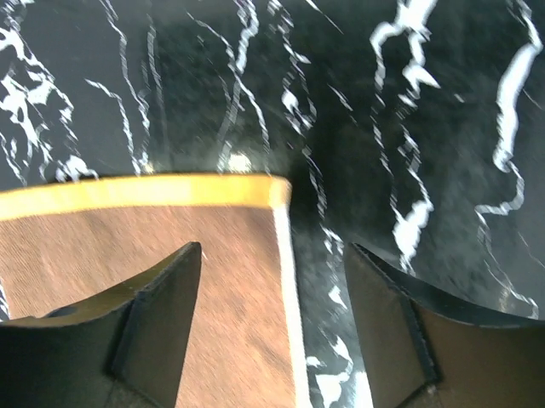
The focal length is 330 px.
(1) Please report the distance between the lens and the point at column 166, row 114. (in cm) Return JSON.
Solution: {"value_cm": 17.4}
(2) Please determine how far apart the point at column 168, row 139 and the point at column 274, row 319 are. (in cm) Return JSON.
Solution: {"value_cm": 11.7}
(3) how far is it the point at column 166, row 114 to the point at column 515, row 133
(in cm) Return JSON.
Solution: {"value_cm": 16.3}
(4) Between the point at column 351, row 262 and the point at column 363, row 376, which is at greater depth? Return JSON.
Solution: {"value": "point at column 363, row 376"}
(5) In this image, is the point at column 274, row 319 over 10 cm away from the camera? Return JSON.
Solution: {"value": true}
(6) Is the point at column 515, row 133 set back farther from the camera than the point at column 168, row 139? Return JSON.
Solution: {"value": false}
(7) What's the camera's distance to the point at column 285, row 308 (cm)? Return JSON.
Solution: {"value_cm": 18.8}
